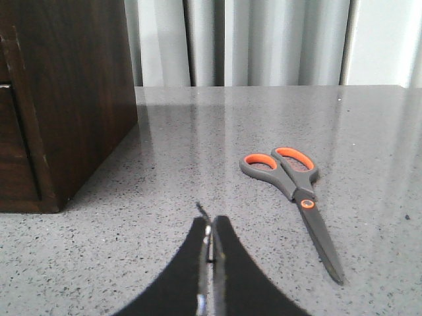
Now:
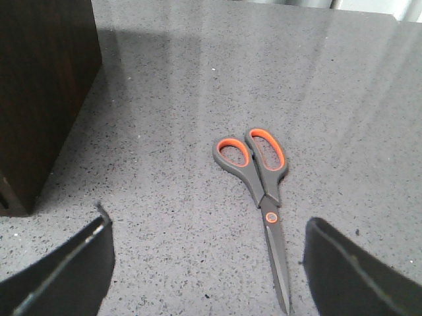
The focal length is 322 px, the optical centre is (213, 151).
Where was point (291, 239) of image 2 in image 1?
[333, 224]
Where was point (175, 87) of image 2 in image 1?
[202, 131]
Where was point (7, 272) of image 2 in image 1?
[29, 253]
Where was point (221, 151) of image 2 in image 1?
[248, 163]
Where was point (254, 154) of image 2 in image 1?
[281, 163]
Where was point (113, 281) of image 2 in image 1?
[139, 258]
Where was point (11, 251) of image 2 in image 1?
[37, 238]
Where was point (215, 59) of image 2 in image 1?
[237, 115]
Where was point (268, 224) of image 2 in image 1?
[304, 209]
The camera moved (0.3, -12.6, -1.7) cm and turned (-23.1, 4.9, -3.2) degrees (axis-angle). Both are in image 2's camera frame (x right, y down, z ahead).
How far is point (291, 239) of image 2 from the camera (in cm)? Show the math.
Match in image 1: (333, 224)
Lens distortion: small
Corrected for the turn = (333, 224) rotated by (23.1, -4.9, 3.2) degrees = (301, 98)
Parallax in y = 98 - 239 = -141 px
Pixels from centre = 98 - 151 = -53 px
Depth = (focal length · move down - pixels from centre · move ahead) / parallax = (322 · (-12.6) - (-53) · (-1.7)) / (-141) = (-4057.2 - 90.1) / (-141) = -4147.3 / (-141) = 29.4 cm
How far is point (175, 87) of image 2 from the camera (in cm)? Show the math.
Match in image 1: (202, 131)
Lens distortion: small
Corrected for the turn = (202, 131) rotated by (23.1, -4.9, 3.2) degrees = (176, -13)
Parallax in y = -13 - 87 = -100 px
Pixels from centre = -13 - 151 = -164 px
Depth = (focal length · move down - pixels from centre · move ahead) / parallax = (322 · (-12.6) - (-164) · (-1.7)) / (-100) = (-4057.2 - 278.8) / (-100) = -4336 / (-100) = 43.4 cm
